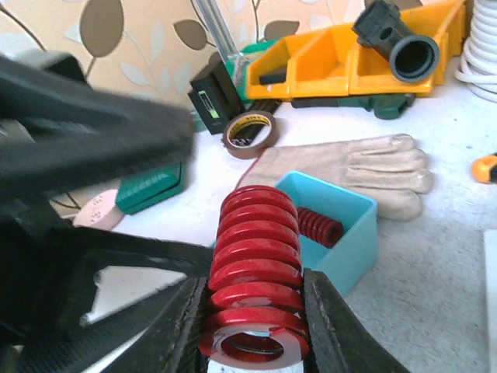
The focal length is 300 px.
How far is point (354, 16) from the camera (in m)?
0.57
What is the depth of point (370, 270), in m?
0.29
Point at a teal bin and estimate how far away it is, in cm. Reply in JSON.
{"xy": [345, 262], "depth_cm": 25.0}
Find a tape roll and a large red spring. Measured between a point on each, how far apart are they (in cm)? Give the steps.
Tape roll: pixel (251, 118), depth ≈ 55.8 cm
Large red spring: pixel (256, 326), depth ≈ 7.6 cm
Gap across the image ≈ 15.9 cm
Depth gap = 55.8 - 7.6 = 48.2 cm
Total distance = √(gap across the image² + depth gap²) = √(15.9² + 48.2²) = 50.8 cm
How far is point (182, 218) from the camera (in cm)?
47.3
